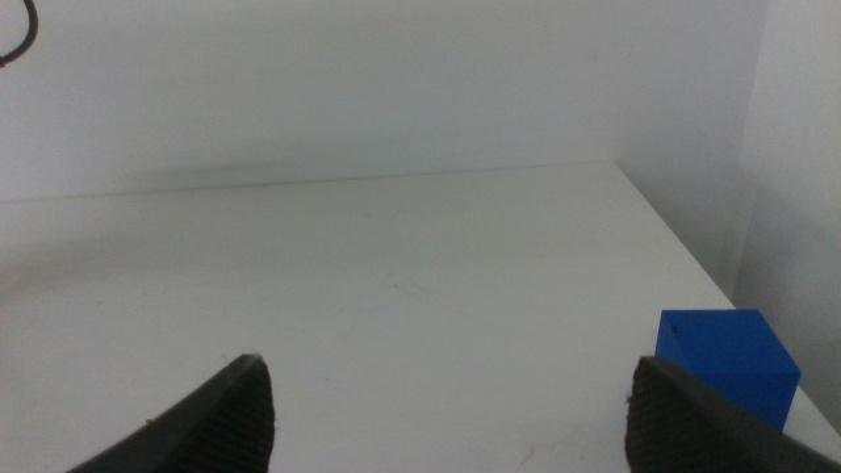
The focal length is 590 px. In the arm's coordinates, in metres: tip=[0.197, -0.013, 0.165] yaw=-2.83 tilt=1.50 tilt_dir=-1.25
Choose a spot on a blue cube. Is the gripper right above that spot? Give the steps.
Blue cube: pixel (727, 365)
Spot straight below the gripper: below the image
Error right in the image ~ 0.129 m
Error up in the image ~ 0.137 m
Image right, in the arm's axes = (cos(yaw), sin(yaw)) = (cos(-2.83), sin(-2.83)) = (-0.952, -0.307)
Image up, in the arm's axes = (-sin(yaw), cos(yaw)) = (0.307, -0.952)
Move = error right * image right + error up * image up = 0.129 * (-0.952, -0.307) + 0.137 * (0.307, -0.952) = (-0.081, -0.170) m
New position = tip + move = (0.197, -0.013) + (-0.081, -0.170) = (0.116, -0.183) m
Distance to move = sqrt((-0.081)**2 + (-0.170)**2) = 0.188 m
Lined up (within 0.02 m)? 0.188 >= 0.02, so no
